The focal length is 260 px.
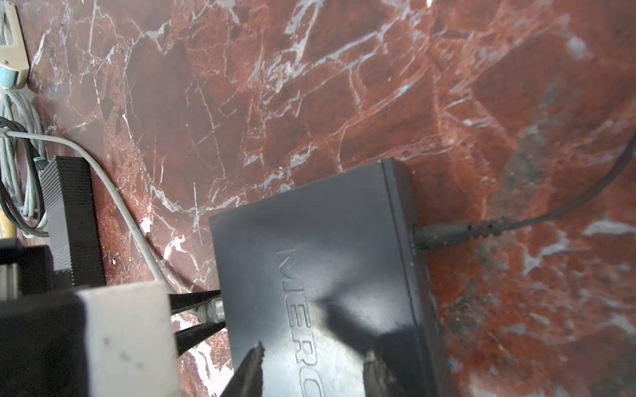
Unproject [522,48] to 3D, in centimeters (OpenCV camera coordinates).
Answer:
(6.9, -4.7, 9.3)

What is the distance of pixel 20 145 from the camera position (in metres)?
0.45

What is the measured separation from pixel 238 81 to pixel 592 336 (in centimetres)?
19.3

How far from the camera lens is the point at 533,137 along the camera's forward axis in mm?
91

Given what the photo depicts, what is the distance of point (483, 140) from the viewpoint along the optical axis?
3.88 inches

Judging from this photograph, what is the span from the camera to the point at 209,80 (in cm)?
17.9

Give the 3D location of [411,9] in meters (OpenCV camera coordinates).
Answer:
(0.038, -0.072, 0.112)

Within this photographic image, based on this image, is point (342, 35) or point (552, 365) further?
point (342, 35)

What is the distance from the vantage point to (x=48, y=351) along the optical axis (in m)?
0.05

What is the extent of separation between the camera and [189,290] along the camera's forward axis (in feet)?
0.64

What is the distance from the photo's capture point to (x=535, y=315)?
0.09 meters

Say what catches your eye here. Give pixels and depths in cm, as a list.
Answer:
- plug (212,309): 15.6 cm

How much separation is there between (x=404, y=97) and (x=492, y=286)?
0.08m

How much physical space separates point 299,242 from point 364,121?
0.195 ft

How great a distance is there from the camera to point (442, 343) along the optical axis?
0.329 ft

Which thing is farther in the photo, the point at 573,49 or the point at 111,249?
the point at 111,249

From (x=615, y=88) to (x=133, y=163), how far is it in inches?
11.87

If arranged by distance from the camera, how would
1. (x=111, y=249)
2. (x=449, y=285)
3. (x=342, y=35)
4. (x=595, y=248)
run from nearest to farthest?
(x=595, y=248) < (x=449, y=285) < (x=342, y=35) < (x=111, y=249)
